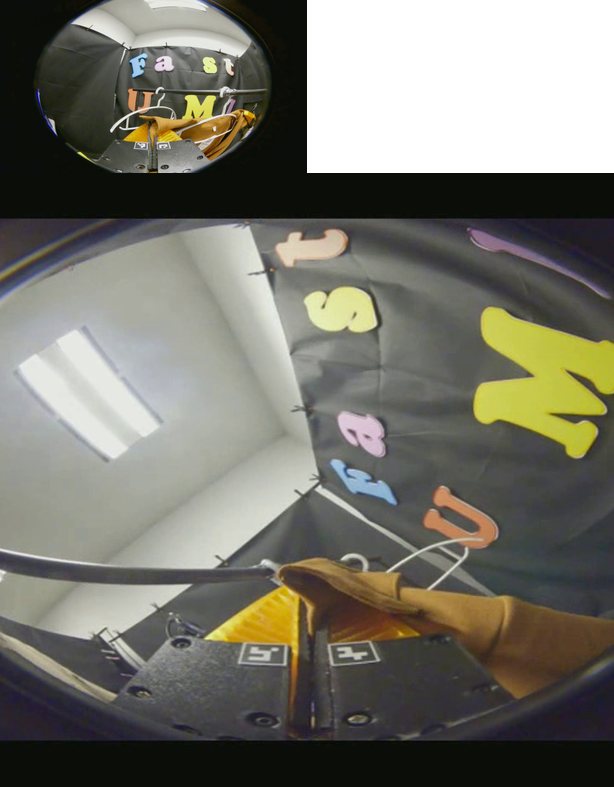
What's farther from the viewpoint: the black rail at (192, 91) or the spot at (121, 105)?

Farther: the spot at (121, 105)

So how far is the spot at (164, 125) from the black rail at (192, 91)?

Somewhere around 149mm.

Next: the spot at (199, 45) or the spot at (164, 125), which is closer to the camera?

Pretty sure it's the spot at (164, 125).

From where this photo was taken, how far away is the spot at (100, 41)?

Depth: 555mm.

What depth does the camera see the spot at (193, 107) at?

It's 606mm away.

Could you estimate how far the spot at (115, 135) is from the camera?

Around 702mm.

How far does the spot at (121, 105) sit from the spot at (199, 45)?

1644mm or so.

